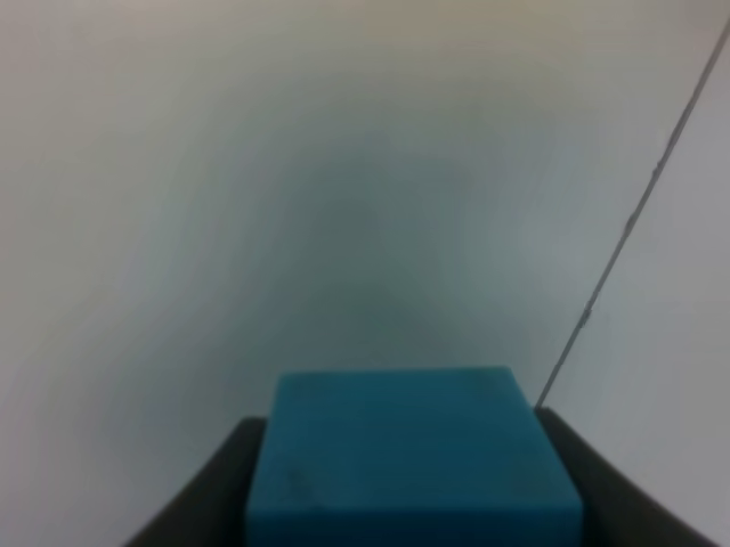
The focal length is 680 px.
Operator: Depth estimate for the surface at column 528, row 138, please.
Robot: 0.221 meters
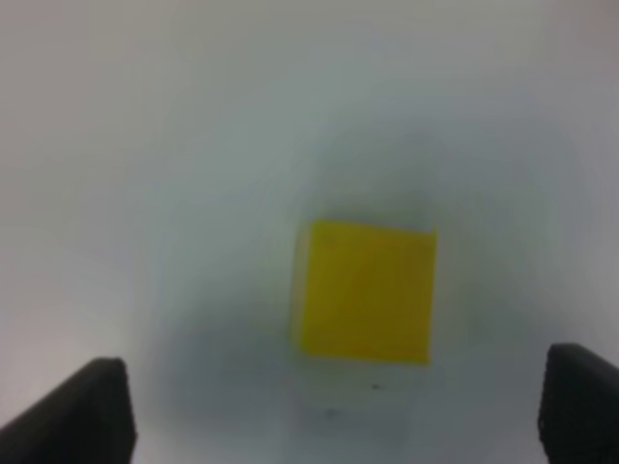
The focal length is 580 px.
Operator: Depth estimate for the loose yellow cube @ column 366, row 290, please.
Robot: 0.167 meters
